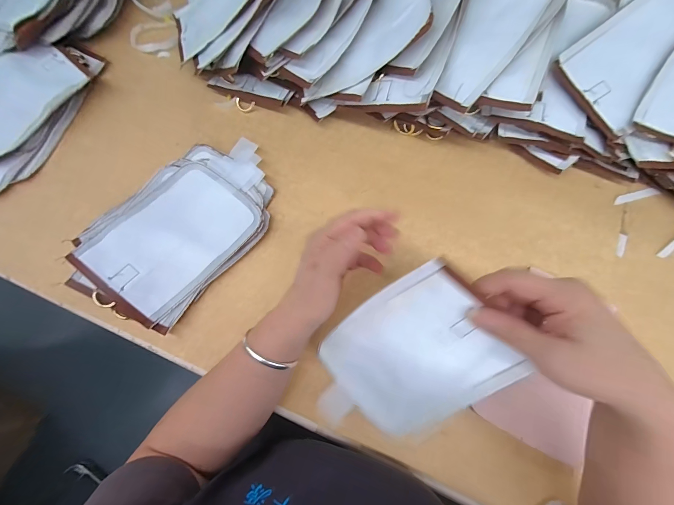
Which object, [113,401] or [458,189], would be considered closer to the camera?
[458,189]

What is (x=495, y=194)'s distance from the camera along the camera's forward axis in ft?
1.25

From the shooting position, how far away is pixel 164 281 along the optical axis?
1.132ft

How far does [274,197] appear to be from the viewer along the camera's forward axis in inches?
15.50

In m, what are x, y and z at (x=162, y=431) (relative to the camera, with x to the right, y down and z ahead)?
(-0.160, 0.165, 0.276)

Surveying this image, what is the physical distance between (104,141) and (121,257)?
0.22 m

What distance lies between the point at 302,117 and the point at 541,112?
0.984 feet

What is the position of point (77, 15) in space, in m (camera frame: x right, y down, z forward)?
(-0.368, -0.337, 0.428)

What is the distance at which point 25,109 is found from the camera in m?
0.39

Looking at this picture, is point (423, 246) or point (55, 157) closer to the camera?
point (423, 246)

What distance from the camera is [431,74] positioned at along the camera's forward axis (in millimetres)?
335

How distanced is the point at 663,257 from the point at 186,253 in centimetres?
56.6

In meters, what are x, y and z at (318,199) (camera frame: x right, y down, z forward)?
(-0.025, -0.070, 0.395)

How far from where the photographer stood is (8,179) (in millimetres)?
400

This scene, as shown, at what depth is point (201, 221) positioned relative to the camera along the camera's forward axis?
366mm

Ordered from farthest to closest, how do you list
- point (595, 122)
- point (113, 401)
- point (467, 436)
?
1. point (113, 401)
2. point (595, 122)
3. point (467, 436)

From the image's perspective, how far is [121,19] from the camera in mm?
455

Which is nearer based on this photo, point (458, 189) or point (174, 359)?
point (174, 359)

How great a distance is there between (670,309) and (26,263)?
0.92 meters

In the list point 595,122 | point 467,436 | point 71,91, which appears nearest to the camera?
point 467,436

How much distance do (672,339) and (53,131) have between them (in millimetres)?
815

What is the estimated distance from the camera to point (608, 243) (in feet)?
1.19

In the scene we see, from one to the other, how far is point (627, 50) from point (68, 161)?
0.74m
